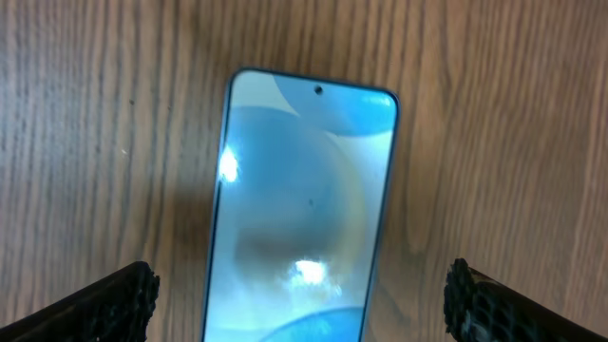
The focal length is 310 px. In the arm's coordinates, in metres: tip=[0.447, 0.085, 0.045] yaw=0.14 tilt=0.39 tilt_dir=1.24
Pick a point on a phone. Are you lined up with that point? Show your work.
Phone: at (299, 209)
Going straight down, the gripper lands at: (284, 234)
Error right in the picture ≈ 0.008 m
Error up in the picture ≈ 0.011 m
Picture right, in the arm's axes = (cos(yaw), sin(yaw)) = (cos(0.14), sin(0.14)) = (0.990, 0.140)
Picture up, in the arm's axes = (-sin(yaw), cos(yaw)) = (-0.140, 0.990)
Move = error right * picture right + error up * picture up = 0.008 * (0.990, 0.140) + 0.011 * (-0.140, 0.990) = (0.006, 0.012) m
Goal = tip + move = (0.447, 0.085) + (0.006, 0.012) = (0.453, 0.097) m
Length of the move = sqrt(0.006^2 + 0.012^2) = 0.013 m
Lined up (within 0.02 m)? 0.013 < 0.02, so yes
